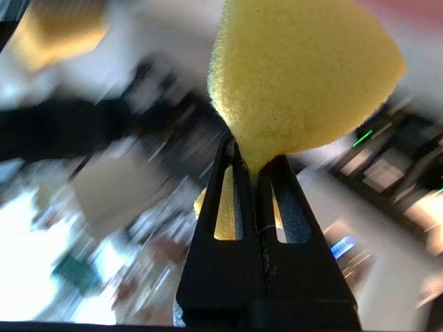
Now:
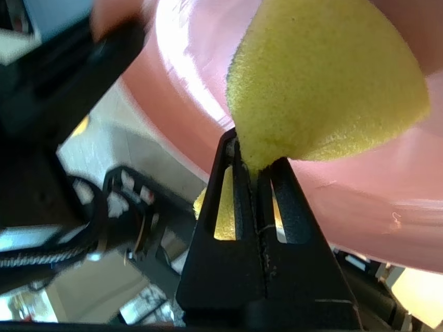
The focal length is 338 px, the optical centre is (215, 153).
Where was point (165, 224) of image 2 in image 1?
[200, 116]
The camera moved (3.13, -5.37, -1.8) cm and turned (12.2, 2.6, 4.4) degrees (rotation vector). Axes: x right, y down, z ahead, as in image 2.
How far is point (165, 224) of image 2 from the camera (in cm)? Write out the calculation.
In image 1: (200, 116)
Lens distortion: small
Without the rotation = (200, 116) rotated by (-12.2, -2.6, -4.4) degrees = (185, 190)
Shift in y = 190 - 224 = -34 px
Pixels from centre = 190 - 153 = 37 px
Depth = (focal length × move down - pixels from centre × move ahead) / shift = (338 × (-5.37) - 37 × (-1.8)) / (-34) = (-1815.06 - (-66.6)) / (-34) = -1748.46 / (-34) = 51.4 cm
